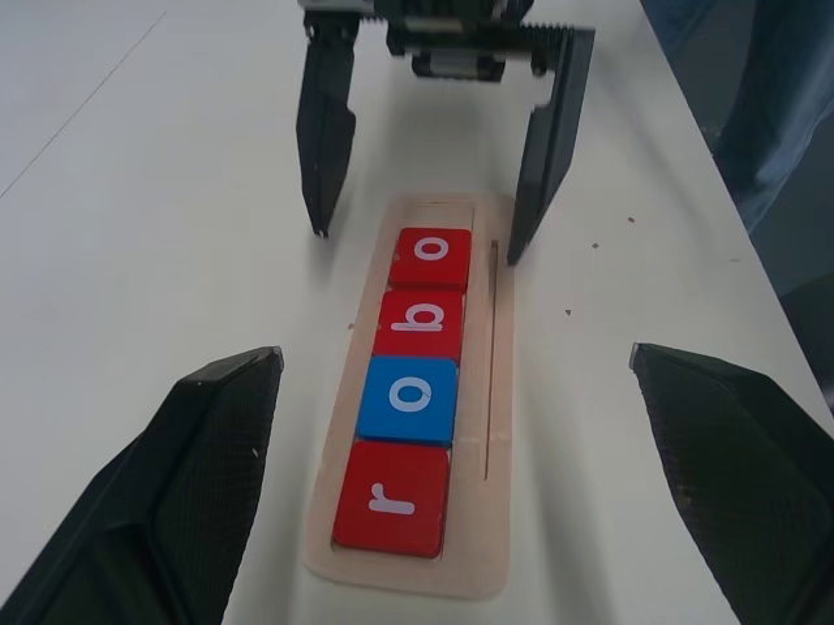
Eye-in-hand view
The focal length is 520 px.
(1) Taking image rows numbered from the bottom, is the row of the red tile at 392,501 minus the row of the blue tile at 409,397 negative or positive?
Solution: negative
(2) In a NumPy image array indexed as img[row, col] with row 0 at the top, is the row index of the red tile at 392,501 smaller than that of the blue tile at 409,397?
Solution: no
